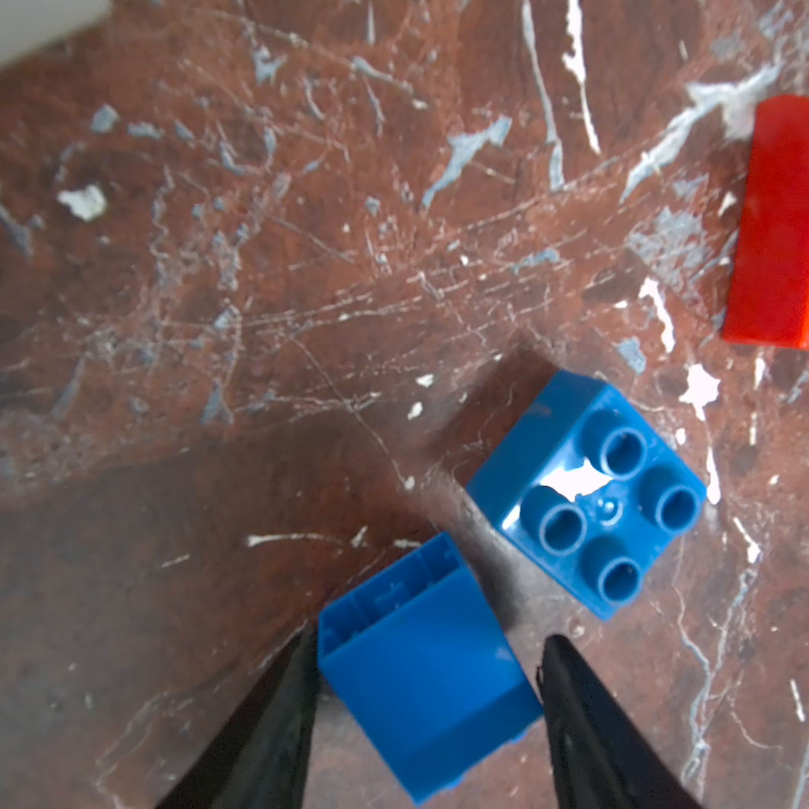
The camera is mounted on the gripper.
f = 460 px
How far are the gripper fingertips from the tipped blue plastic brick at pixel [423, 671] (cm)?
0.9 cm
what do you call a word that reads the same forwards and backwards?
It's called a palindrome.
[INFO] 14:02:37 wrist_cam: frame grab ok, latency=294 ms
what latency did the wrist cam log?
294 ms
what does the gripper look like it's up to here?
Grasping a toy block
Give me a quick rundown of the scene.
Two dark gripper fingers are around a tipped blue toy brick at the bottom of the view, with a second blue brick beside it showing four round studs. A red block is partly cut off at the right edge. The surface underneath is reddish brown and heavily scratched, with pale marks all over.
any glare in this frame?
Yes, on the shiny surfaces
